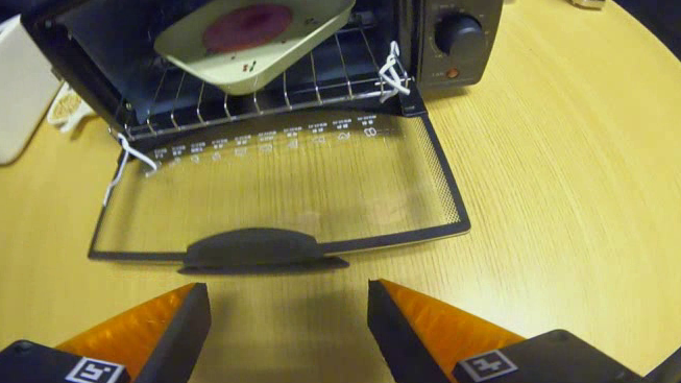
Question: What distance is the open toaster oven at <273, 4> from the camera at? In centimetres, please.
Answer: It's about 26.4 cm away.

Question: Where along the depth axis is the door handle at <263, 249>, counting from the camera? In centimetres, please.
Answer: It's 20.1 cm away.

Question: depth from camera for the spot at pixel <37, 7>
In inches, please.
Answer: Depth: 4.6 in.

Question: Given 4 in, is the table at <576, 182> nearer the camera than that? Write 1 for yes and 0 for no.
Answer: 0

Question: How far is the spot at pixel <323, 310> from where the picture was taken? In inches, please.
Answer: Around 8.5 in.

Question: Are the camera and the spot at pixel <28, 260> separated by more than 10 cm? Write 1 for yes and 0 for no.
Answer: 1

